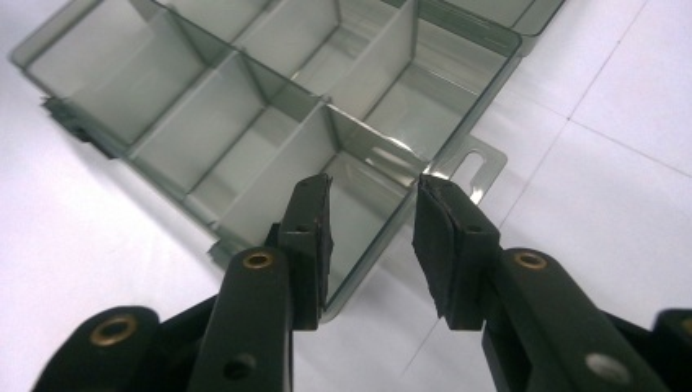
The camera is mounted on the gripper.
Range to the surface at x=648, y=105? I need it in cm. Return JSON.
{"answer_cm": 16.1}
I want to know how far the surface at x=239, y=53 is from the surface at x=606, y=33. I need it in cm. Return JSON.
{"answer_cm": 18.0}
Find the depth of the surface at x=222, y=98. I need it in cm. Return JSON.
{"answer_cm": 16.0}
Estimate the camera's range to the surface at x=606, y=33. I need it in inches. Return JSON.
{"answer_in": 7.0}
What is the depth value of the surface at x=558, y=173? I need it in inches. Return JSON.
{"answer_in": 6.1}
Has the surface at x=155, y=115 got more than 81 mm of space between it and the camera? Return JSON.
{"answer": true}
